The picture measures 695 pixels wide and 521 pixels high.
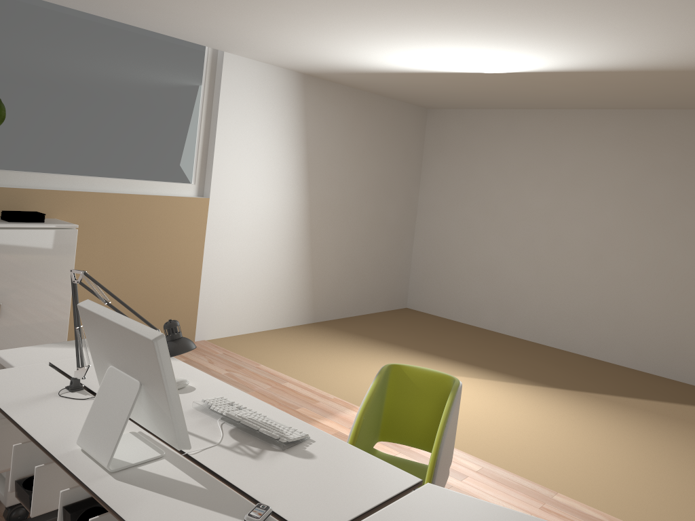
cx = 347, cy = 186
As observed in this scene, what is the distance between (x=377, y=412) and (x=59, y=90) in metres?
3.39

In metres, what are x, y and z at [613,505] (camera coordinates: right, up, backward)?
(1.44, -1.72, -3.23)

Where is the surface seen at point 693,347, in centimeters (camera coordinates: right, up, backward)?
(330, -154, -570)

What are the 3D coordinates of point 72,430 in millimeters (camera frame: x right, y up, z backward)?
(-900, -797, -1953)

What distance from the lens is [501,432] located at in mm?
4059

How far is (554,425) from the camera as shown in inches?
169

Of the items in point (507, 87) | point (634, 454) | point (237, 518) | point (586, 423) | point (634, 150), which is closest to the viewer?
point (237, 518)

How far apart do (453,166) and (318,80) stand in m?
2.24

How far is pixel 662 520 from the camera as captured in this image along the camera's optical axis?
312 centimetres

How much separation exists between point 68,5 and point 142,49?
73cm

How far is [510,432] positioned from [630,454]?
2.49ft

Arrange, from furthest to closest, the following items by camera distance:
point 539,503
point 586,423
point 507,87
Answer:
point 507,87
point 586,423
point 539,503

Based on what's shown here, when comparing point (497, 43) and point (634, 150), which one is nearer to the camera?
point (497, 43)

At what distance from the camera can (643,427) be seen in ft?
14.5

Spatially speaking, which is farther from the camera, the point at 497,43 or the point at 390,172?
the point at 390,172

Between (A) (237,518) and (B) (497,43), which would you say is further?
(B) (497,43)

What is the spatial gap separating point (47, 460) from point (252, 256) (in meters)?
3.78

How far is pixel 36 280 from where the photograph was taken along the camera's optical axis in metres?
3.95

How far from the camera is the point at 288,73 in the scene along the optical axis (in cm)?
595

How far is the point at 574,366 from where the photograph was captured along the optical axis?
19.3 ft

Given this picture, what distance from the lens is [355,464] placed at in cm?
192

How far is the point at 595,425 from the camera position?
437cm

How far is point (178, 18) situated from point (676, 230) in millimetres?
4977
